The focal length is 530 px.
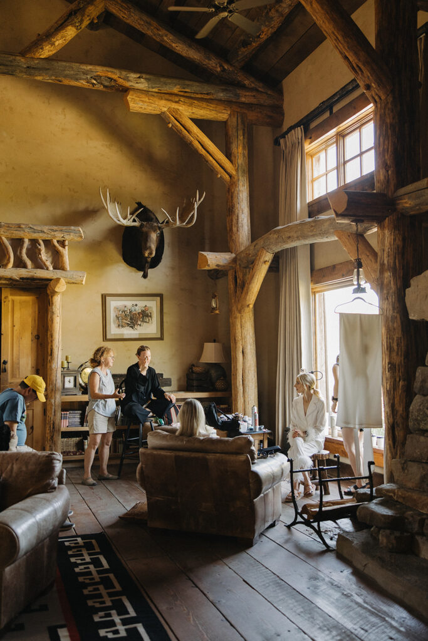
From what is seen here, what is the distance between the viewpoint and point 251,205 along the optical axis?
28.4 ft

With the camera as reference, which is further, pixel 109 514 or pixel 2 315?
pixel 2 315

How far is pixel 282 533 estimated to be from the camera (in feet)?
14.5

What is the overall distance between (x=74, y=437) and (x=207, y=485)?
3.91m

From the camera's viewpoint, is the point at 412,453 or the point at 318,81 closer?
the point at 412,453

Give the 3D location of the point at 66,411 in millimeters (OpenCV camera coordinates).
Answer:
(-2120, 1313, 7570)

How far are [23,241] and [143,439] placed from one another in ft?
10.3

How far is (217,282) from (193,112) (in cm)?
272

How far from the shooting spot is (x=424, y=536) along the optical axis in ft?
11.9

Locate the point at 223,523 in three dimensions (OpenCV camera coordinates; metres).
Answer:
(0.08, 1.62, 4.21)

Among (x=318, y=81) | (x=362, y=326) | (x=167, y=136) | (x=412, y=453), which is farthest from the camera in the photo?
(x=167, y=136)

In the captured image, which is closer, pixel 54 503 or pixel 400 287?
pixel 54 503

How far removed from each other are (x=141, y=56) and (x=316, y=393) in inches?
250

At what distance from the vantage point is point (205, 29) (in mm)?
6125

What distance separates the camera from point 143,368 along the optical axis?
22.2 feet

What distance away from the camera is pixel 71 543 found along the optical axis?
13.9ft

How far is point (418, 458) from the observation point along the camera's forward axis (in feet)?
13.1

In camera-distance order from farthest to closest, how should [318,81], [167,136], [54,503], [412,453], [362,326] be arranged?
[167,136], [318,81], [362,326], [412,453], [54,503]

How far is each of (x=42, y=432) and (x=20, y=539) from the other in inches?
205

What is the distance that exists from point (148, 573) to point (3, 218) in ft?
19.6

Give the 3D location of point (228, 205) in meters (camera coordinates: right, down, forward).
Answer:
(0.21, -1.72, 7.82)

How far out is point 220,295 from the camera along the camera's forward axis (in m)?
8.89

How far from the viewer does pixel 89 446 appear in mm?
6320
